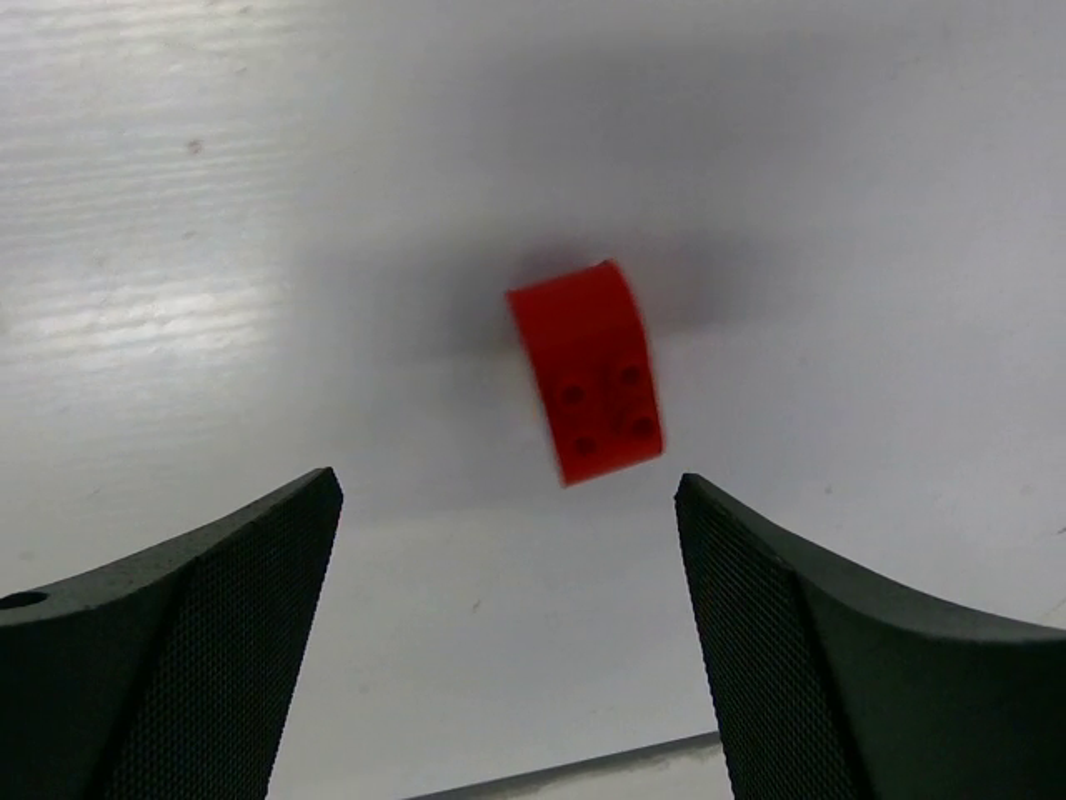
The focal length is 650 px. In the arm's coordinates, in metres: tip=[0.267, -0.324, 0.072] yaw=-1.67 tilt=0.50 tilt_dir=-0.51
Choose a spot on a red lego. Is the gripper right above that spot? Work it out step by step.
Red lego: at (578, 317)
Going straight down, the gripper lands at: (470, 376)
Gap right in the image ≈ 0.025 m
Gap up in the image ≈ 0.028 m
Image right, in the arm's axes = (cos(yaw), sin(yaw)) = (cos(-1.67), sin(-1.67)) = (-0.099, -0.995)
Image up, in the arm's axes = (-sin(yaw), cos(yaw)) = (0.995, -0.099)
Move = gap right × image right + gap up × image up = 0.025 × (-0.099, -0.995) + 0.028 × (0.995, -0.099) = (0.025, -0.028) m
New position = tip + move = (0.267, -0.324) + (0.025, -0.028) = (0.292, -0.352) m
Distance to move = √(0.025² + (-0.028)²) = 0.038 m
Lined up (within 0.02 m)? 0.038 ≥ 0.02, so no
